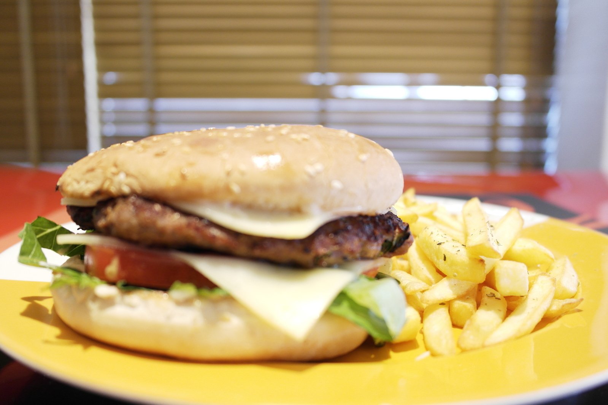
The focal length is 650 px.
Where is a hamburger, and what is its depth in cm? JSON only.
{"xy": [233, 244], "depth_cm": 20.9}
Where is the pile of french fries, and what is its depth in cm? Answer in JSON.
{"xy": [476, 278], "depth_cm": 24.0}
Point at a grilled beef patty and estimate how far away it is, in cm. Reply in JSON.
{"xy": [238, 243], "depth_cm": 20.9}
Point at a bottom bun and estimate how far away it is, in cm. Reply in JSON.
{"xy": [194, 326], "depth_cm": 20.5}
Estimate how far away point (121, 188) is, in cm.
21.5
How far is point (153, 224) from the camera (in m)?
0.210
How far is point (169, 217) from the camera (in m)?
0.210
